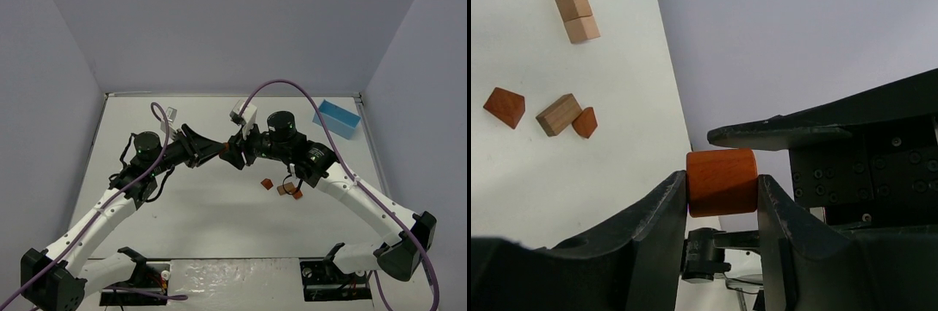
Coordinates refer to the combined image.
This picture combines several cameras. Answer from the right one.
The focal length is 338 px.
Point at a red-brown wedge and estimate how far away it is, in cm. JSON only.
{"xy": [504, 106], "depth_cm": 35.7}
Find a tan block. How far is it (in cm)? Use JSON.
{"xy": [558, 114], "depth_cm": 42.0}
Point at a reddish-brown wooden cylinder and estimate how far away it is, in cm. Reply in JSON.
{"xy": [722, 181], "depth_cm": 14.0}
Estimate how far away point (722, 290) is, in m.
0.872
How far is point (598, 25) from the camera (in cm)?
52.9
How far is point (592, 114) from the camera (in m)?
0.472
